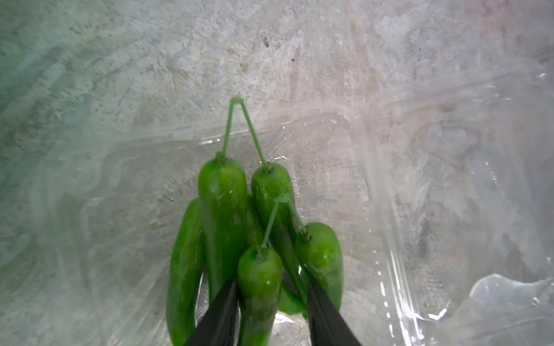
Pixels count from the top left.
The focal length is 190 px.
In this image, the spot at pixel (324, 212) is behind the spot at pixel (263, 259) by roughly 2.7 inches.
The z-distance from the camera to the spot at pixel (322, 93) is 6.2 inches.
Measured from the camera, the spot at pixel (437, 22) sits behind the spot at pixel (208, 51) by 3.0 inches.
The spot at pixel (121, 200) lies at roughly 4.4 inches from the camera.
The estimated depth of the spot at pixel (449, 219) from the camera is 7.6 inches.
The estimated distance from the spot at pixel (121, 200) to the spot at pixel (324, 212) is 5.3 inches.
